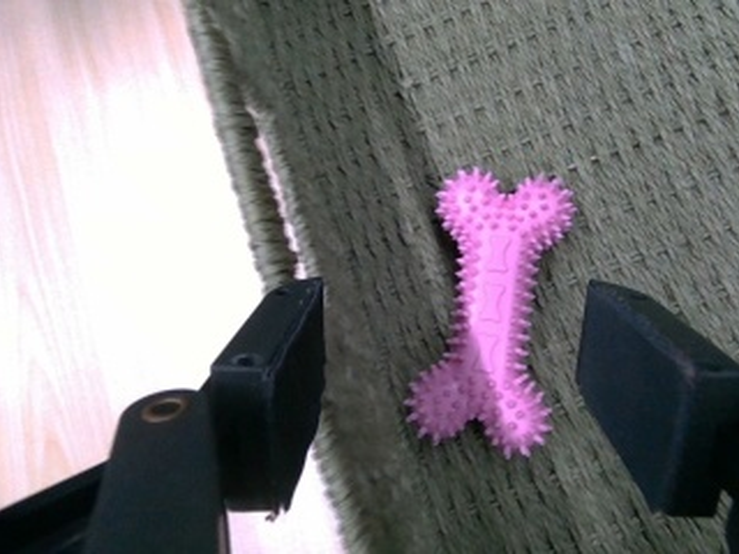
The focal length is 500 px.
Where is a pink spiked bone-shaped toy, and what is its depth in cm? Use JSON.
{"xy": [476, 386], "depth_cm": 19.8}
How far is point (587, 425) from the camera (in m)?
0.217
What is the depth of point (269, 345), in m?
0.075
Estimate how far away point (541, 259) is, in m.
0.233
